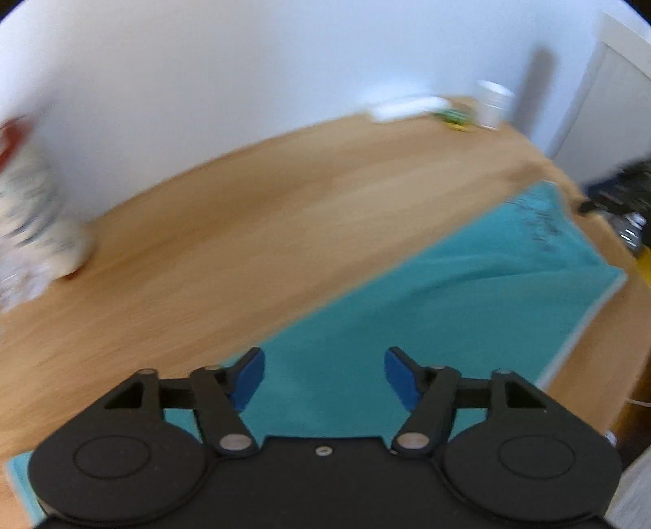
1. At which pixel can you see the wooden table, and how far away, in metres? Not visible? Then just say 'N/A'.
(252, 228), 0.321 meters
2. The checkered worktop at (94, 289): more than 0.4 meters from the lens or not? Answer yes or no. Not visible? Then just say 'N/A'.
N/A
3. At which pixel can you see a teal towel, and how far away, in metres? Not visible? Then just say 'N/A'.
(427, 309), 0.272 meters
